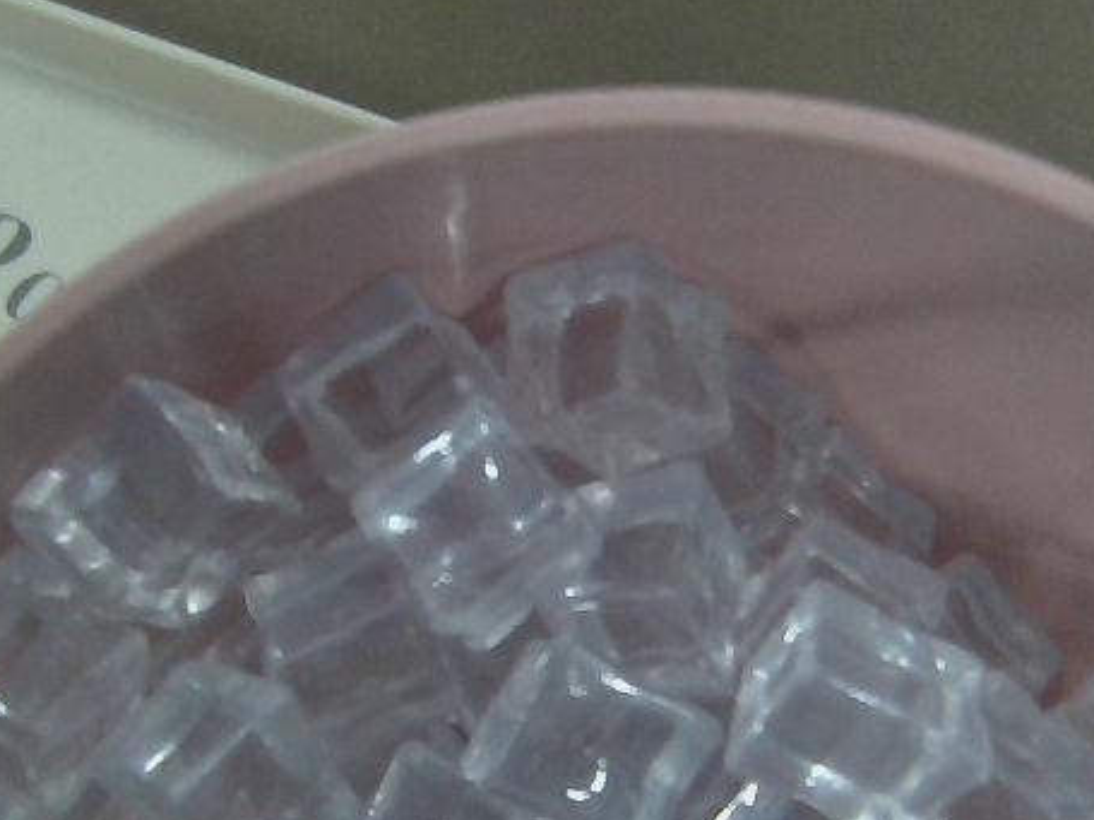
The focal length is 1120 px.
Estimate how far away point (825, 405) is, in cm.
15.7
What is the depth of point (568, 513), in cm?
14.1
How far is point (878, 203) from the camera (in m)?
0.114
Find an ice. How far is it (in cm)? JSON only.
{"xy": [616, 342], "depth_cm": 14.0}
